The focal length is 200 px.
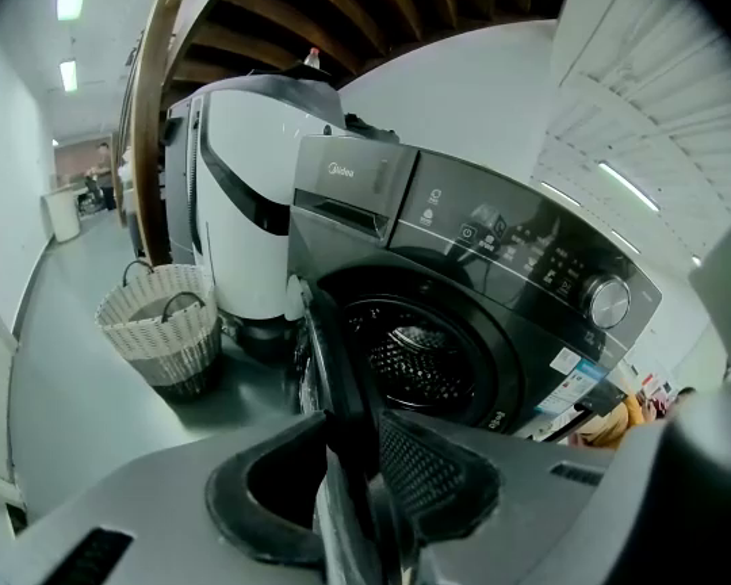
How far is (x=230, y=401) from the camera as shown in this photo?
647 mm

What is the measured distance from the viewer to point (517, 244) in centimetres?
20.4

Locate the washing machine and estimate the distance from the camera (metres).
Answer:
(498, 278), 0.225 metres

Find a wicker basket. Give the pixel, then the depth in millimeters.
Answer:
(164, 339), 414 millimeters

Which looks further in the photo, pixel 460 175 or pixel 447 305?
pixel 447 305

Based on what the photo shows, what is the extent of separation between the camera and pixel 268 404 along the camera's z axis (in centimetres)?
68.9

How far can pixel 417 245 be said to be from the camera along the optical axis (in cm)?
25.9

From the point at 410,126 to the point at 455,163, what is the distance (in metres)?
1.582

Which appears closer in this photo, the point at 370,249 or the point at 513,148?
the point at 370,249

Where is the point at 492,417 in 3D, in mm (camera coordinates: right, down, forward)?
(236, 222, 303)

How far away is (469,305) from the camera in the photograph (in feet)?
0.844

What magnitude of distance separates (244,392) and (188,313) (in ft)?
1.402

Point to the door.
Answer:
(339,373)

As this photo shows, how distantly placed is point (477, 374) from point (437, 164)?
30.8 centimetres

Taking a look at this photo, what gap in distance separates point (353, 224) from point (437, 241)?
0.119 meters

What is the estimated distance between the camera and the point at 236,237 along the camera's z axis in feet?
1.841

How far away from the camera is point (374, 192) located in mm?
258

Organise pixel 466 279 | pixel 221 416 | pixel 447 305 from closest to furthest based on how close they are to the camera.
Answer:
pixel 466 279, pixel 447 305, pixel 221 416

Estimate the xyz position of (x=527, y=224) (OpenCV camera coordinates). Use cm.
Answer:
(17.9, -7.8, 19.3)

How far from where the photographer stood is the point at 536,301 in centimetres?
21.0
